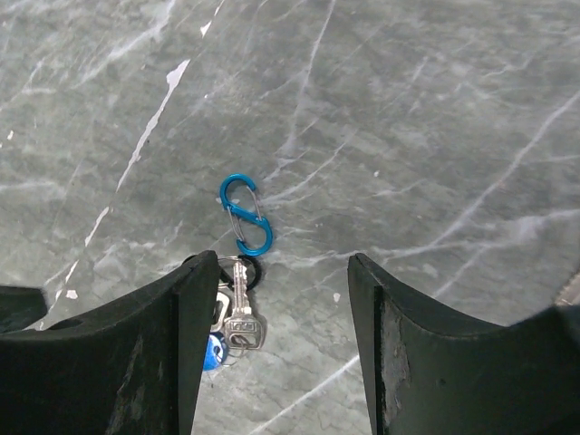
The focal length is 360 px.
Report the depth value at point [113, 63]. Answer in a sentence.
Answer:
The depth is 25.0 cm.
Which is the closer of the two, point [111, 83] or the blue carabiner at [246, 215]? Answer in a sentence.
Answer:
The blue carabiner at [246, 215] is nearer the lens.
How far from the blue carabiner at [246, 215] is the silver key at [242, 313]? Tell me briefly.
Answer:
Just about 5.8 cm.
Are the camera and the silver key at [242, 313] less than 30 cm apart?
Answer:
Yep
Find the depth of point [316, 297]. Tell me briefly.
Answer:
About 20.8 cm from the camera.
